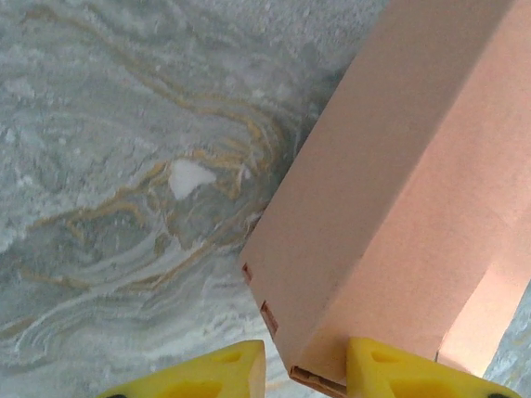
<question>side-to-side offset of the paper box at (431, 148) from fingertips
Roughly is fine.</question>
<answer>3 cm to the right or so.</answer>
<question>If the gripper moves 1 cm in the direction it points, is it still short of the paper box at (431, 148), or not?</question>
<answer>yes</answer>
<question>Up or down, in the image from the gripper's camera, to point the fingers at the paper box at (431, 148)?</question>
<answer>Up, in its own frame.</answer>
